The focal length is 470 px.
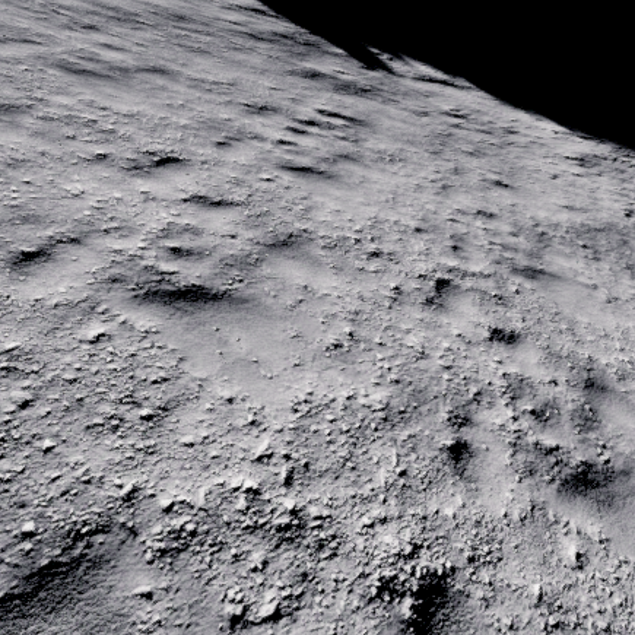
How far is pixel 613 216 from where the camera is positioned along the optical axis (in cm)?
1182

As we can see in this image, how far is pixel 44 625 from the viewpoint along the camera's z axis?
7.53 feet

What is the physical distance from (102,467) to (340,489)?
163cm

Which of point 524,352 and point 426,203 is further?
point 426,203

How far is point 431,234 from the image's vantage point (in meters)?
7.59

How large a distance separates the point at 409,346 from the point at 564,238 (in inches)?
258

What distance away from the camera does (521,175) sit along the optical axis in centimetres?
1212

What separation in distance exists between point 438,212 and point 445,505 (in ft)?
19.5

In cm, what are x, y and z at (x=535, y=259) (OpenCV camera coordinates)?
(385, -106, 836)

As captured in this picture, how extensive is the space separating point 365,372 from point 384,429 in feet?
2.08

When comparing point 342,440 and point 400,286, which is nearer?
point 342,440

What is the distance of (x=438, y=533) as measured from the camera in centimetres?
348

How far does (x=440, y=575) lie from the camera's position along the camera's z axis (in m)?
3.24

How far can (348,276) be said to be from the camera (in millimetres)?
5711

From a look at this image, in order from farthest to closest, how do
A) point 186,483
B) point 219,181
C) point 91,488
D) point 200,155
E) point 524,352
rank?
point 200,155, point 219,181, point 524,352, point 186,483, point 91,488

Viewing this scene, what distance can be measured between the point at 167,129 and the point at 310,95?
17.7 feet

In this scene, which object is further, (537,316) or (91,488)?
(537,316)

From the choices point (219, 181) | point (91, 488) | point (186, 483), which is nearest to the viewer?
point (91, 488)

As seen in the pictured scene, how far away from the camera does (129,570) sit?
2595 millimetres

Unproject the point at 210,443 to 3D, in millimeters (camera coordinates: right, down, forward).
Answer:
(-760, 885, 3349)

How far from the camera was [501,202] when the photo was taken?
33.4 ft

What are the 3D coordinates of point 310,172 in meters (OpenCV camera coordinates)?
(-0.13, -2.45, 7.78)

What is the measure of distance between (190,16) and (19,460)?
47.8ft
